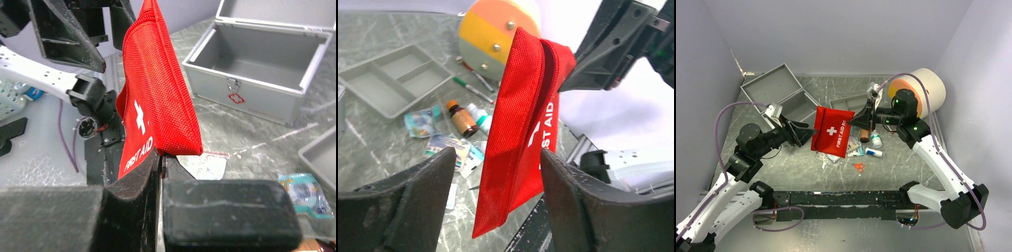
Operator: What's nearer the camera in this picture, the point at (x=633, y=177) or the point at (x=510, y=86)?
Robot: point at (x=510, y=86)
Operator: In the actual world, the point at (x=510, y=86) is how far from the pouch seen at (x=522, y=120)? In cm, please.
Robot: 2.8
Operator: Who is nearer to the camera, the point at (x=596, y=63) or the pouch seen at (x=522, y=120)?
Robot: pouch seen at (x=522, y=120)
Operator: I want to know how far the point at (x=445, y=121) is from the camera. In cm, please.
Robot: 51.7
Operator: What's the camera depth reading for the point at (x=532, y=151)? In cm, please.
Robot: 20.9
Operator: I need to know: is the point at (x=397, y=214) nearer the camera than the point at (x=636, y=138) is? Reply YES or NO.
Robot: YES
